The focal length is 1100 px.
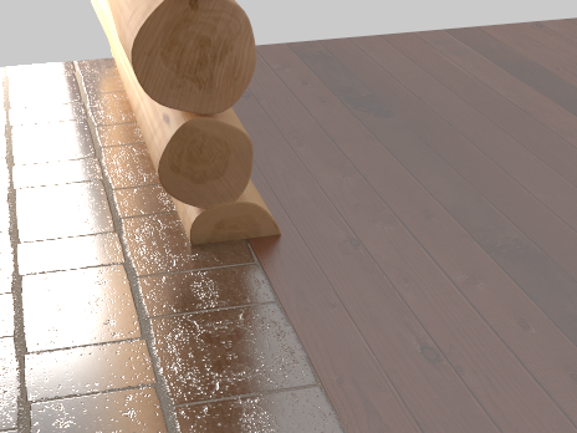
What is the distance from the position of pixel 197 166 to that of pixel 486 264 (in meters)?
1.04

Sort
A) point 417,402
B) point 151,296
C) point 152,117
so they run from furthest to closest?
point 152,117 > point 151,296 > point 417,402

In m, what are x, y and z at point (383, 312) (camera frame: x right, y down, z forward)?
(0.29, 0.30, 3.41)

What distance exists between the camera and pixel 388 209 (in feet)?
13.7

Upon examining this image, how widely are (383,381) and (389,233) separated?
1009mm

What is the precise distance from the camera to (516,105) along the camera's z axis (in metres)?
5.29

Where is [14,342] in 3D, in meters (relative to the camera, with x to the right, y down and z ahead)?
(-0.82, 0.38, 3.28)

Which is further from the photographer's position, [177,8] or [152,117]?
[152,117]

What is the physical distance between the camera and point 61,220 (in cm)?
413

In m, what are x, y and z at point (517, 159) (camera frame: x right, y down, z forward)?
(0.95, -0.23, 4.62)

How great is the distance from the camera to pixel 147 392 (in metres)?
3.01

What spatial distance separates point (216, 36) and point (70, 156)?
4.51 ft

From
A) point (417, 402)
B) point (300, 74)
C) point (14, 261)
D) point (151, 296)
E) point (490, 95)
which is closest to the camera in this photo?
point (417, 402)

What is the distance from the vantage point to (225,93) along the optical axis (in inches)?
147

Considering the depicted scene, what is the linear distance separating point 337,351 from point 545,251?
98cm

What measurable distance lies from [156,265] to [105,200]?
65 cm

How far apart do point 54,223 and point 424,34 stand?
3150mm

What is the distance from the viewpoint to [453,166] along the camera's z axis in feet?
15.0

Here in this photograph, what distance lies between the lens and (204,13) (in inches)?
142

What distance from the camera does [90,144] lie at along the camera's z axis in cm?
491

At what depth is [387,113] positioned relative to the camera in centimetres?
522

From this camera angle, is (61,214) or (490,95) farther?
(490,95)

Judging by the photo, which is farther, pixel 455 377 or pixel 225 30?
pixel 225 30
